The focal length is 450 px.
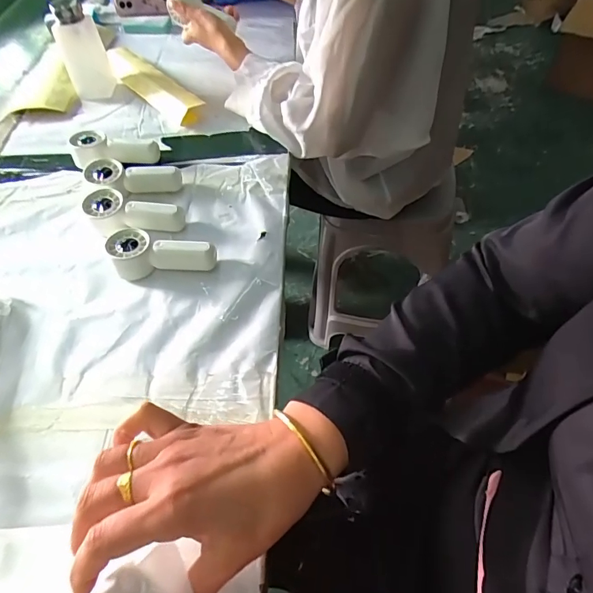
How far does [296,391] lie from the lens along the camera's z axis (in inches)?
46.26

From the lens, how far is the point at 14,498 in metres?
0.340

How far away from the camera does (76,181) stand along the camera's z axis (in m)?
0.570

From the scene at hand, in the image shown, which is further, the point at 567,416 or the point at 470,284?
the point at 470,284

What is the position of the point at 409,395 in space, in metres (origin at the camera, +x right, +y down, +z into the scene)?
(0.076, 0.067, 0.302)

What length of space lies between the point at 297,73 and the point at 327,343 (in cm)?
76.3

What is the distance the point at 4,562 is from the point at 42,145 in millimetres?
533

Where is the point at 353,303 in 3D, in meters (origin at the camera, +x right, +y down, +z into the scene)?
(0.172, 0.022, 1.354)

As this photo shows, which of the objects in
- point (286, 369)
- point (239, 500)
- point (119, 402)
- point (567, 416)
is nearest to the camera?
point (567, 416)

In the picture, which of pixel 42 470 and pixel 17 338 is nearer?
pixel 42 470

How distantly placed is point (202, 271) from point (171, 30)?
2.016 feet

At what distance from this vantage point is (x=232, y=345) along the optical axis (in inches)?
16.45

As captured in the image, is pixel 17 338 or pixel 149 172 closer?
pixel 17 338

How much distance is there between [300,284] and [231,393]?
3.352 feet

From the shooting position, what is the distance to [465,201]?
1.546 metres

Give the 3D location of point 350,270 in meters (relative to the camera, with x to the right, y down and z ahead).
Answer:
(0.166, -0.081, 1.379)

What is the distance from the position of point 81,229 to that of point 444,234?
0.667 meters

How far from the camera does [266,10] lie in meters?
0.850

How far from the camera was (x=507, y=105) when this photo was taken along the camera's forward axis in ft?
6.266

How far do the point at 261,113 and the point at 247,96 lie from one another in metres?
0.050

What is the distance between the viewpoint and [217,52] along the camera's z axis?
678mm

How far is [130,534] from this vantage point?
24.2 cm

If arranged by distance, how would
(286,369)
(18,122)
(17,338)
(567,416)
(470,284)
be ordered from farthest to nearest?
(286,369) → (18,122) → (17,338) → (470,284) → (567,416)
